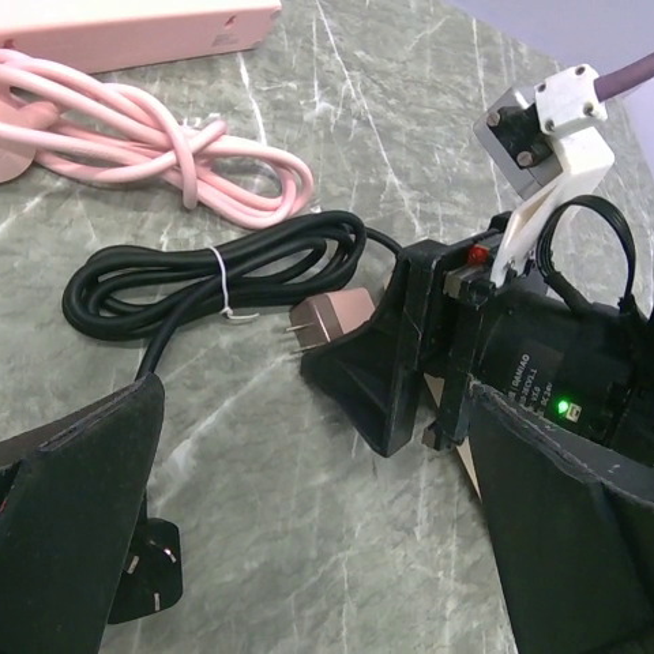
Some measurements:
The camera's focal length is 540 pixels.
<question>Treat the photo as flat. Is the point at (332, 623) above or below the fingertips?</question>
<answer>below</answer>
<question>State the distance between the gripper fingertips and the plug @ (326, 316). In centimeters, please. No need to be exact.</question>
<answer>15</answer>
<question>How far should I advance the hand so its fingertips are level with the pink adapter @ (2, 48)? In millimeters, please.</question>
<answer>163</answer>
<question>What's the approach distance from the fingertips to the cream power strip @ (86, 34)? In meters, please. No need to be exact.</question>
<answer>0.20</answer>
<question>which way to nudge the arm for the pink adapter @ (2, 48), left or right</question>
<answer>left</answer>
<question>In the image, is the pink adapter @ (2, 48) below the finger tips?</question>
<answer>no</answer>
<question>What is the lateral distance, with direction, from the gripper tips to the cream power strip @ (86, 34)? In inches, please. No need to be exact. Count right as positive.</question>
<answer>-5</answer>
